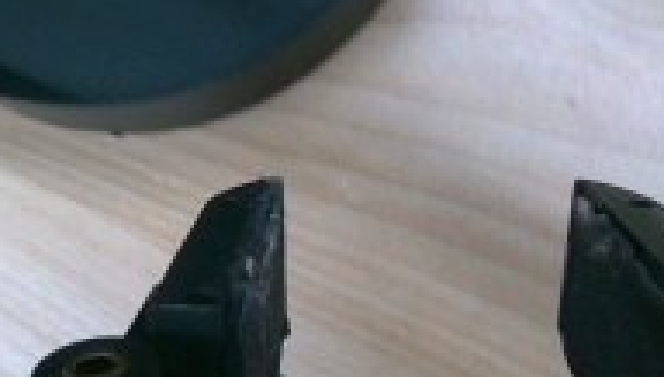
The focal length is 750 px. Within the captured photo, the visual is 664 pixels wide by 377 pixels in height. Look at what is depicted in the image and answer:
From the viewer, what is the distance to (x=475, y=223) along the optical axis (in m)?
0.177

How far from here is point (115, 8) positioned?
0.188 meters

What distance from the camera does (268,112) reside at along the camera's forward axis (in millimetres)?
185

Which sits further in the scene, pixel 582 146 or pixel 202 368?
pixel 582 146

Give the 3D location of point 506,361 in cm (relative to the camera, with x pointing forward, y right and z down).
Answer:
(17.3, 4.1, 4.0)

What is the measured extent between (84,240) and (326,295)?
0.199 ft

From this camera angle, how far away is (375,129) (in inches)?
7.17

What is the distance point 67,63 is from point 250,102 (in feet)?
0.156

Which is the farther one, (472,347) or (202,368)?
(472,347)

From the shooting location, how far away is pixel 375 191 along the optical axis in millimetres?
180

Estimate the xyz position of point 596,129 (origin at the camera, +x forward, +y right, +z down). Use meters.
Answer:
(0.177, 0.063, -0.014)

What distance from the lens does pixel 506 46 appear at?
182mm

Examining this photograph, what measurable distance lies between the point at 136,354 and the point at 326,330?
0.109m

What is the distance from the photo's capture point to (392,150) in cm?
18.1

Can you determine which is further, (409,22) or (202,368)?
(409,22)

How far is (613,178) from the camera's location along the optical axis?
17.6 cm

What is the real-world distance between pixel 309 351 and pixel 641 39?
0.358ft

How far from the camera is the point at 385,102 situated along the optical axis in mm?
183

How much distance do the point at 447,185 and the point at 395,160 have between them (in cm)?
1.4

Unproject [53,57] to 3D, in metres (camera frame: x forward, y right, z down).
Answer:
(0.189, -0.068, -0.032)

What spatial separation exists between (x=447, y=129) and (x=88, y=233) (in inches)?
3.57
